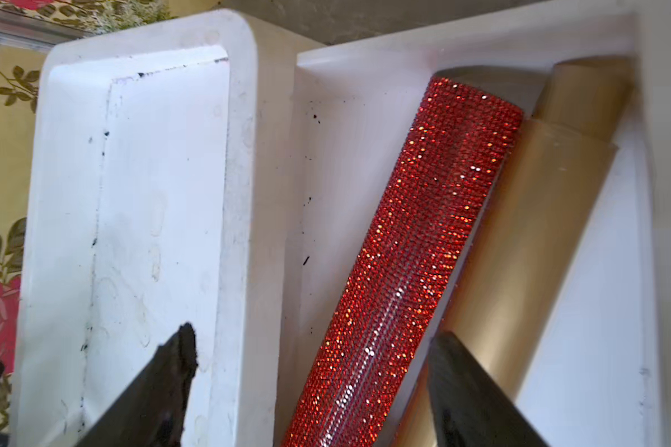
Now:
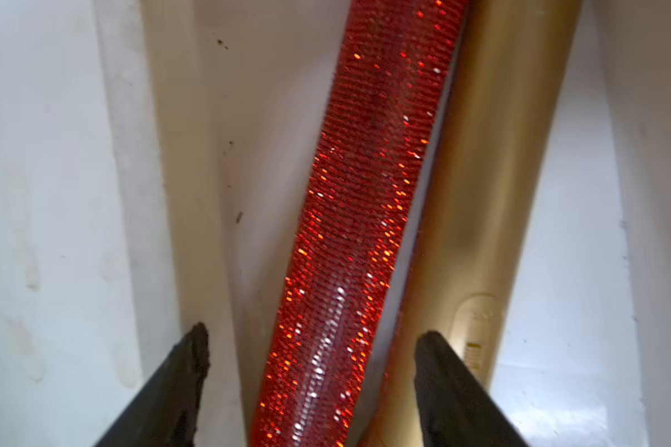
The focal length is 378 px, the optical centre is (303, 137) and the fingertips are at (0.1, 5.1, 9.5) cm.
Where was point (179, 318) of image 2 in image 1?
[243, 336]
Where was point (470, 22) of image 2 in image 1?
[509, 161]
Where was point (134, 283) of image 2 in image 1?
[218, 301]
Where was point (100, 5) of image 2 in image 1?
[232, 110]
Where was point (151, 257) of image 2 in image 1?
[232, 287]
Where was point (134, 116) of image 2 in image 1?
[239, 189]
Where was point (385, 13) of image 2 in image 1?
[437, 144]
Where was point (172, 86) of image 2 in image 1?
[262, 169]
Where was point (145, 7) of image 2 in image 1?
[258, 120]
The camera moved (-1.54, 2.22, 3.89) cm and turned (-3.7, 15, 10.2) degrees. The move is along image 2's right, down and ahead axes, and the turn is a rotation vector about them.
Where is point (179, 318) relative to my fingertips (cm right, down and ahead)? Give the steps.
Match in image 1: (243, 336)
Lens distortion: small, but non-square pixels can throw off triangulation
Estimated depth: about 9.5 cm
Right of the camera: about -3.1 cm
Down from the camera: about 4.3 cm
Offset = (right, down, depth) - fingertips = (-3.1, 4.3, 9.5) - (0.1, 5.1, 9.5) = (-3.2, -0.8, 0.0) cm
Would closing now pinch that exact spot? maybe
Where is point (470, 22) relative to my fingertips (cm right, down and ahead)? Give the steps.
Match in image 1: (509, 161)
Lens distortion: small, but non-square pixels can throw off triangulation
Estimated depth: about 12.5 cm
Right of the camera: about 5.5 cm
Down from the camera: about -3.6 cm
Offset = (right, down, depth) - fingertips = (5.5, -3.6, 12.5) - (0.1, 5.1, 9.5) = (5.4, -8.7, 3.0) cm
Would closing now pinch that exact spot? no
